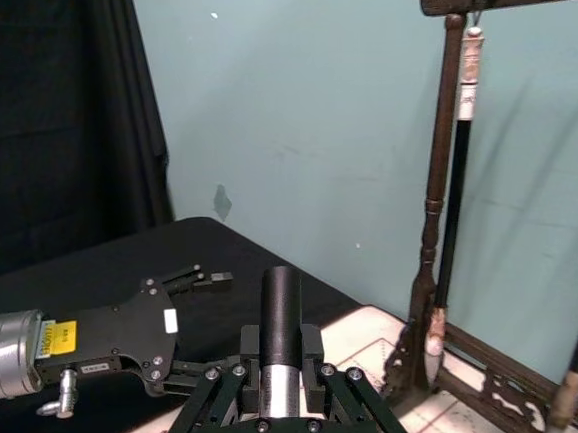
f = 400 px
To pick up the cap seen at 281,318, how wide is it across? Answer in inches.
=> Side to side, the width of the cap seen at 281,318 is about 0.6in.
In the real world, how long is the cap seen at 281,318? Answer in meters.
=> The longest visible dimension of the cap seen at 281,318 is 0.040m.
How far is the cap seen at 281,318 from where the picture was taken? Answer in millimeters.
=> The distance between the lens and the cap seen at 281,318 is 161mm.
